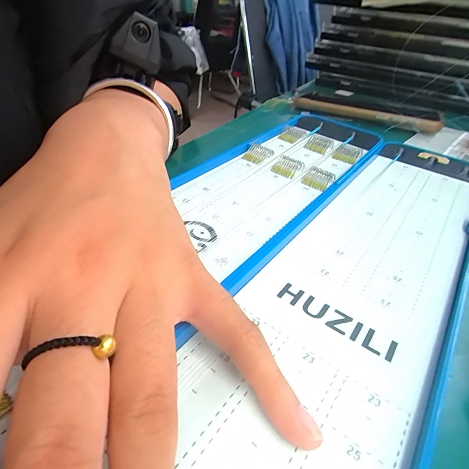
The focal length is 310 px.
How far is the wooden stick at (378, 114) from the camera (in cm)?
35.4
